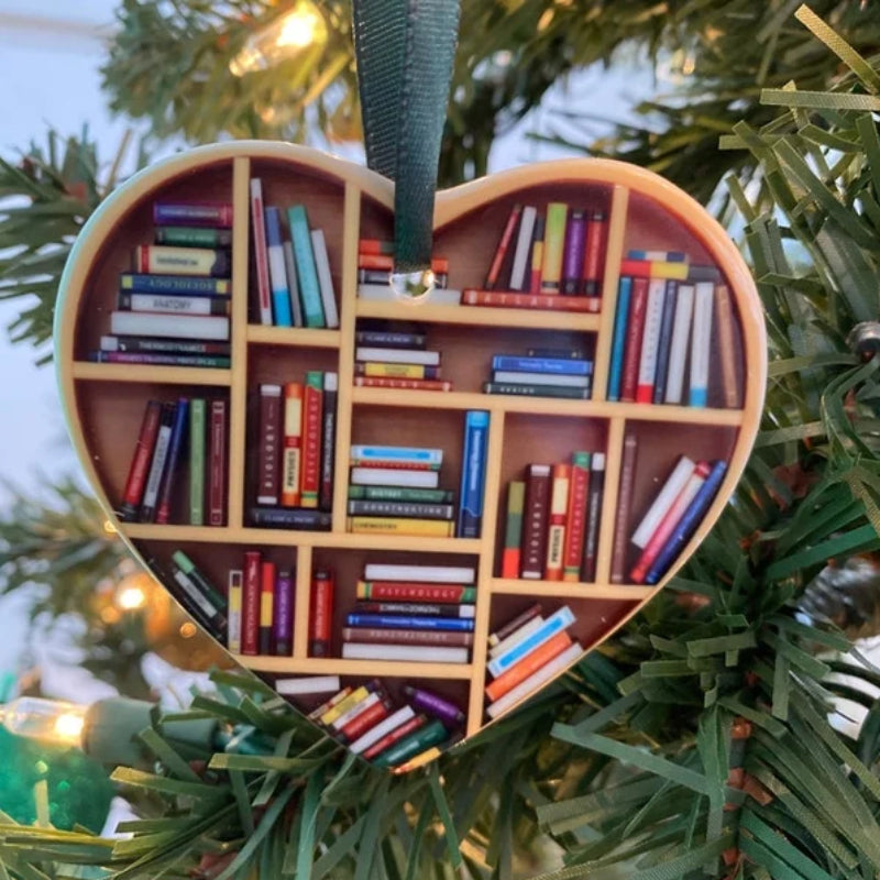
Could you tell me the width of the heart-shaped ornament (inches)? Answer in JSON. -> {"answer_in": 2.9}
